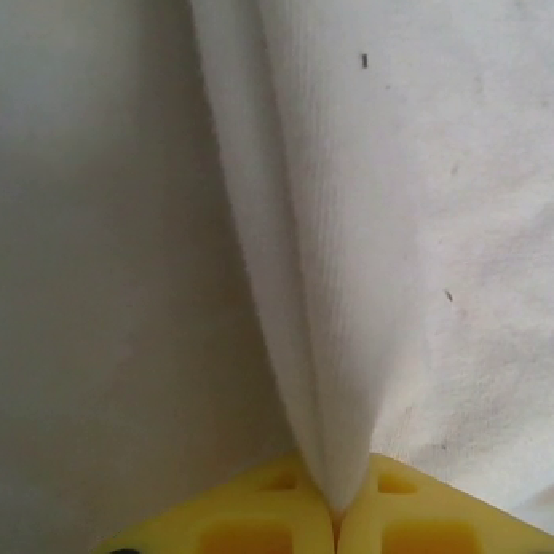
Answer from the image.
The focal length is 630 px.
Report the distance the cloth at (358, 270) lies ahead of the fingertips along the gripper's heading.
around 1.9 centimetres
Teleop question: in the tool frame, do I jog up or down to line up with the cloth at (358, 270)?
up
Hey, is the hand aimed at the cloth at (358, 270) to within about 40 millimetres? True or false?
true
